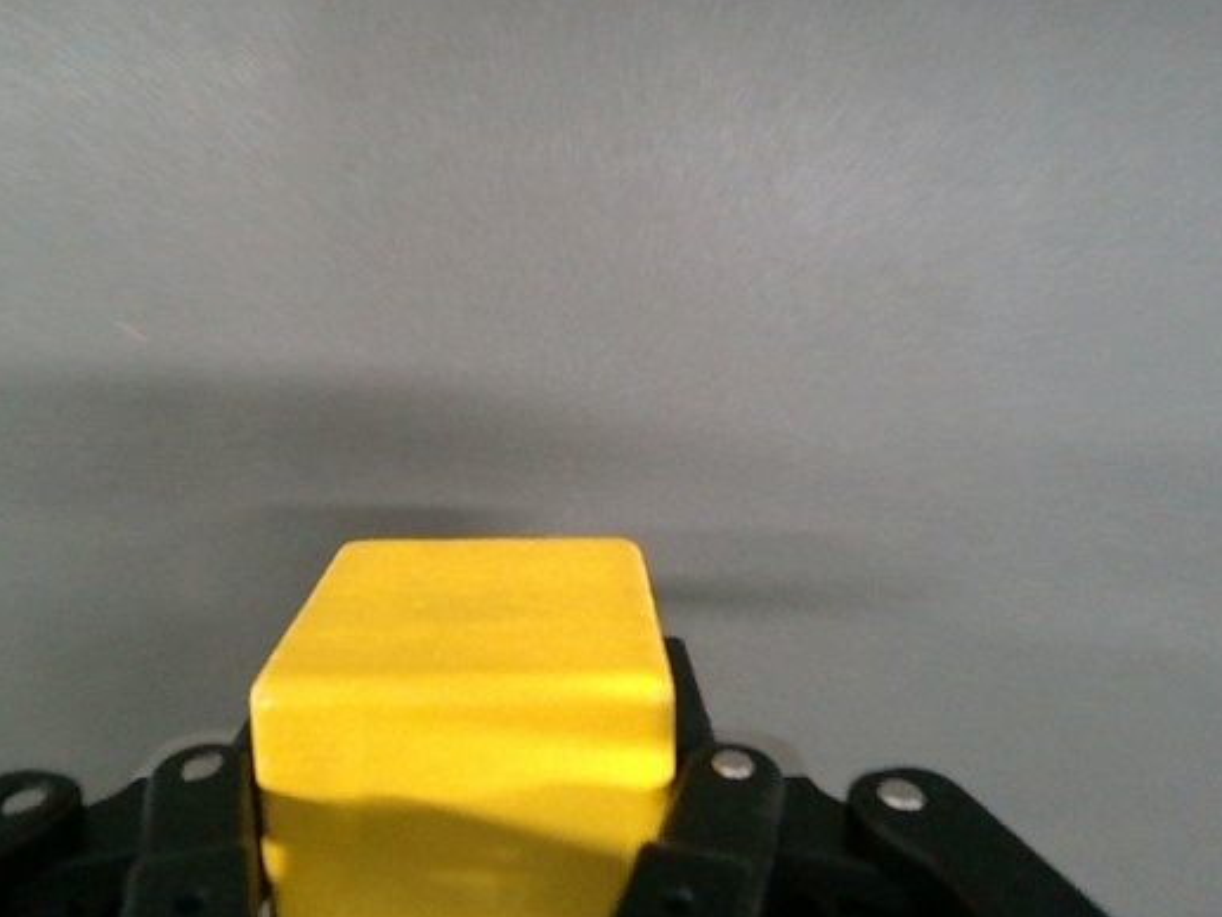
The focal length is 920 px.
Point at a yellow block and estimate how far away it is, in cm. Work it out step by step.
Position in the image: (464, 748)
Endpoints: (254, 738), (672, 738)
Apparent size = 672 − 254 = 418 px
Real size ≈ 4.9 cm
Depth = focal length × real size / apparent size = 920 × 4.9 / 418 = 10.8 cm
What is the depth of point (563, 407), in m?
0.221
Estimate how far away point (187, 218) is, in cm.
21.5
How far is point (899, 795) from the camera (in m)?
0.107
